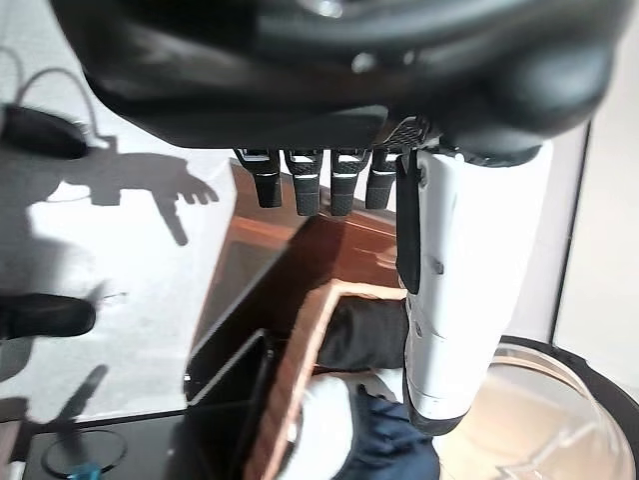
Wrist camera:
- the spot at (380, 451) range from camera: 35.2cm.
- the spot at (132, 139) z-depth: 49.9cm.
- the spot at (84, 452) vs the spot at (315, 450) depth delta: 12.6cm.
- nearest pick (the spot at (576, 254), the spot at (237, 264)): The spot at (237, 264).
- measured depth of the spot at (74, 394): 49.4cm.
